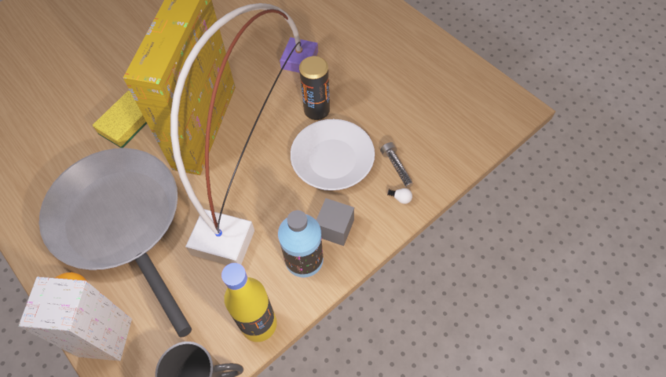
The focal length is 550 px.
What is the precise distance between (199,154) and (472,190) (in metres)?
1.17

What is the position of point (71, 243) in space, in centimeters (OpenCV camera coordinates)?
(-46.3, 9.8, 97.0)

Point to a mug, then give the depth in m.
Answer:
(193, 363), 0.865 m

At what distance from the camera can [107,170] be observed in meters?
1.03

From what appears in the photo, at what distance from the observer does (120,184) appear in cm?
102.7

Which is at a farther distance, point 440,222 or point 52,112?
point 440,222

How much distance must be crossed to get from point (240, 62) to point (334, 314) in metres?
0.88

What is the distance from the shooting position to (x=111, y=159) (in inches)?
40.35

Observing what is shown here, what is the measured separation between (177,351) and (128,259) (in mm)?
222

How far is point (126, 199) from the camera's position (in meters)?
1.01

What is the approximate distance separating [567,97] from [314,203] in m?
1.50

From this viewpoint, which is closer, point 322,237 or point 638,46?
point 322,237

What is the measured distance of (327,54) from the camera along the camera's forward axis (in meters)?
1.18

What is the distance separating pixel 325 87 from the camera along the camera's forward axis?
1018mm

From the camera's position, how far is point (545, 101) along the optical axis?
6.896 feet

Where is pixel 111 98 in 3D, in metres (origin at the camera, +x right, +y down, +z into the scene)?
(-0.460, -0.186, 1.134)

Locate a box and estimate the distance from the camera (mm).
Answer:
(165, 71), 819 mm

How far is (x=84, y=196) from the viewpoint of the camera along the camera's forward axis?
1.02m

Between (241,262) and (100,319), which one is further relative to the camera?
(241,262)
